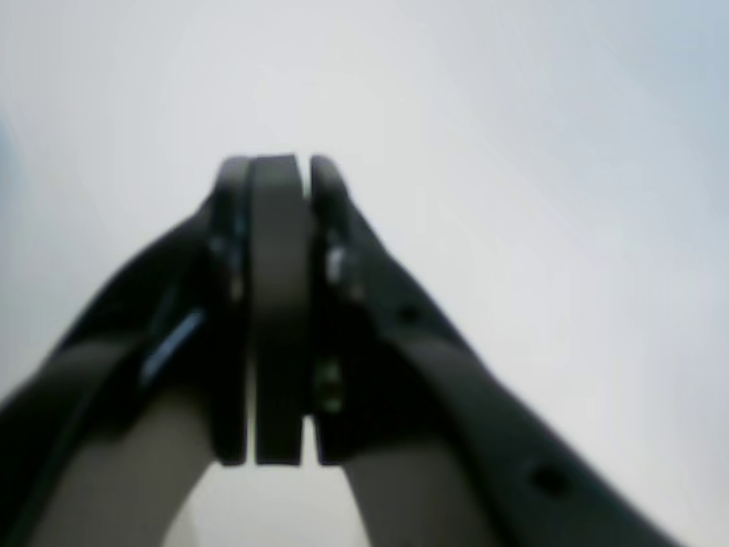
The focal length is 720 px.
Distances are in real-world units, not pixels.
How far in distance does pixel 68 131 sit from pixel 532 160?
154 millimetres

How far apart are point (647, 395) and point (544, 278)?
0.04 metres

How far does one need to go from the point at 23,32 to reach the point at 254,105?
0.09 metres

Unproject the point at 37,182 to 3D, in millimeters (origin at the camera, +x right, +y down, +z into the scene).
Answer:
(-112, -31, 232)

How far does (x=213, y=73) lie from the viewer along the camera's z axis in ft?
0.78

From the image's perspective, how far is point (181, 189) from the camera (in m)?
0.23

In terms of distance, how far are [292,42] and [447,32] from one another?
51 mm

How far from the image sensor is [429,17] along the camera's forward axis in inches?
9.32

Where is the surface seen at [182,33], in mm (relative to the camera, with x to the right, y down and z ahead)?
(-63, -83, 240)

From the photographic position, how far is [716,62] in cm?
23.1

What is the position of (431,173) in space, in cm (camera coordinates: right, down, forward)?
(2.0, -3.1, 22.6)

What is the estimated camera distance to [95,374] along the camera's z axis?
70 mm

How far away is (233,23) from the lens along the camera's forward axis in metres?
0.24

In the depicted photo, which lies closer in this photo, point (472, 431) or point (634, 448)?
point (472, 431)

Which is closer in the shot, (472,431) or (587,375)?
(472,431)

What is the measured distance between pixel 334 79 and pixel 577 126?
7.7cm

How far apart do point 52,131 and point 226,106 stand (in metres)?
0.06

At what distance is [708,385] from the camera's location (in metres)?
0.21

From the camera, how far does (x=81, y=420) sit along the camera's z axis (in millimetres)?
65

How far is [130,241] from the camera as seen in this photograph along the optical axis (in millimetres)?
226

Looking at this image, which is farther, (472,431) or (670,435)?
(670,435)
